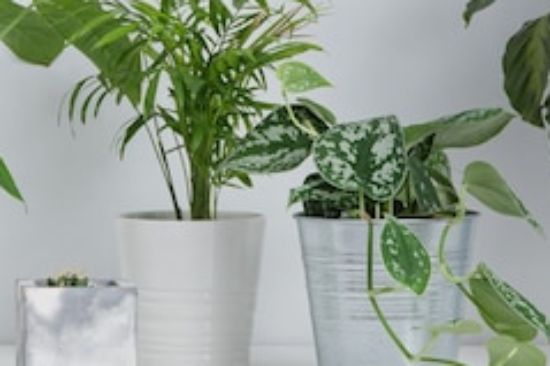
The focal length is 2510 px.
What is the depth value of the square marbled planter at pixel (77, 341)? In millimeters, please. 1807 millimeters
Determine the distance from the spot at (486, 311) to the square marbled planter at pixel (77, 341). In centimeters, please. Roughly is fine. 30 centimeters
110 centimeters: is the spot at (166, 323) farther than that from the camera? yes
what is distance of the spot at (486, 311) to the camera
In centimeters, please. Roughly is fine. 181 centimeters
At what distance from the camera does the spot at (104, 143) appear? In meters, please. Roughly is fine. 2.11 meters
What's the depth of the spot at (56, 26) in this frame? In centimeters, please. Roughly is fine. 199 centimeters
